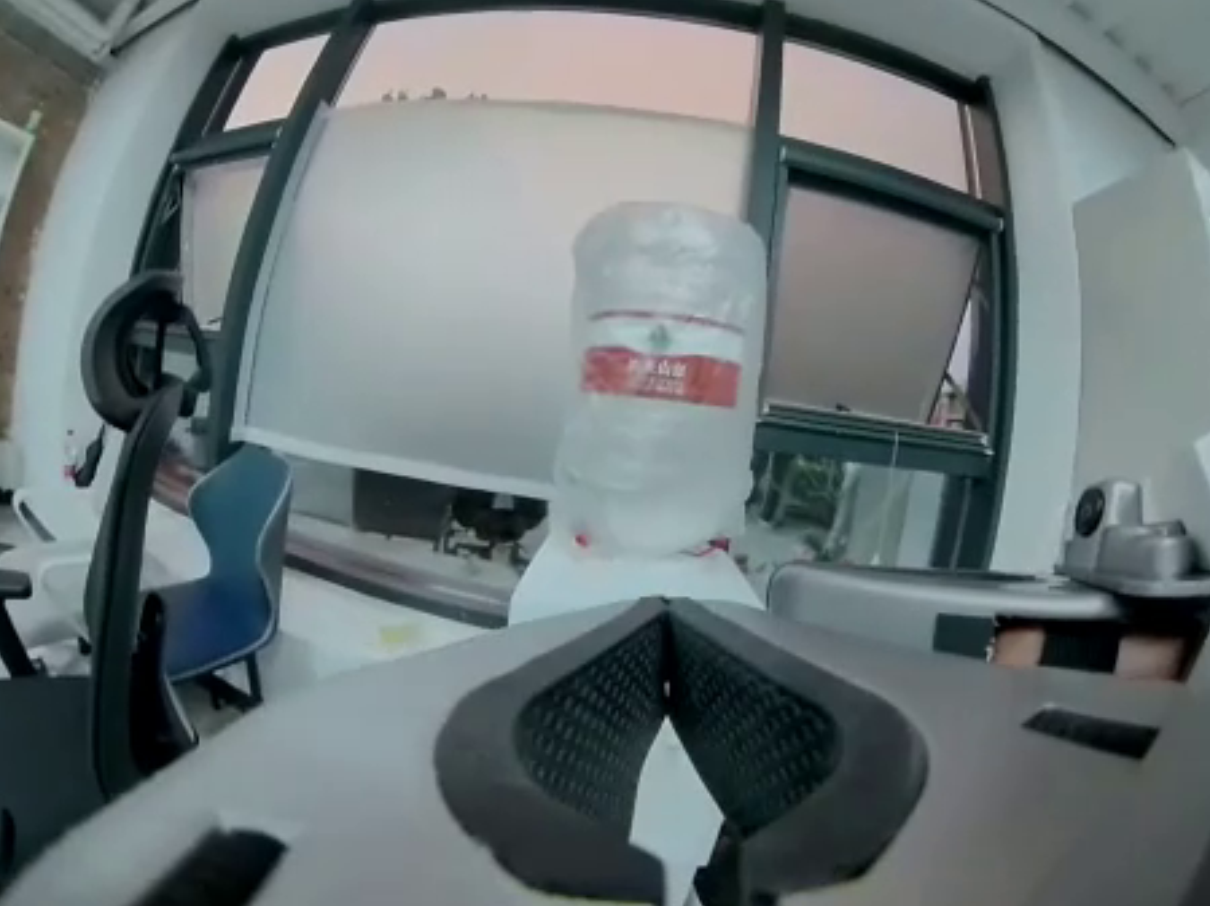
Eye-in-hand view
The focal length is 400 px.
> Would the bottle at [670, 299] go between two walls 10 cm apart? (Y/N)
N
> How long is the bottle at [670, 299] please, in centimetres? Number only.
42.5
